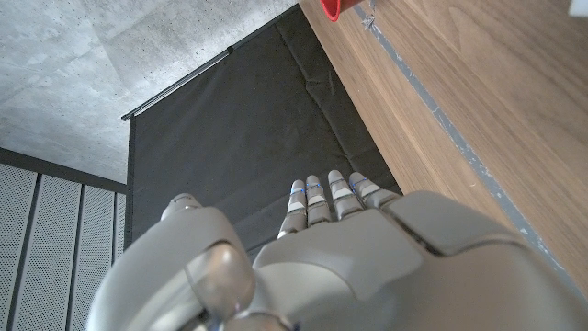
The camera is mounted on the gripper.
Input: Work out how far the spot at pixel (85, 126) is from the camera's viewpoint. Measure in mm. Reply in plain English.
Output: Depth: 1060 mm.
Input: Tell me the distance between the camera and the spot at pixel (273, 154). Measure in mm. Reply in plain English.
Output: That's 645 mm.
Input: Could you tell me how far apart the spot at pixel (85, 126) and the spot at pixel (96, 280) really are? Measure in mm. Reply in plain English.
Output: That's roughly 800 mm.
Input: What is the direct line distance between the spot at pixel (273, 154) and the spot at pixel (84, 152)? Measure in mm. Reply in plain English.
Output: Looks like 1268 mm.
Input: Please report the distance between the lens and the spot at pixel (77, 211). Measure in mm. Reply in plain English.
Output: It's about 1217 mm away.
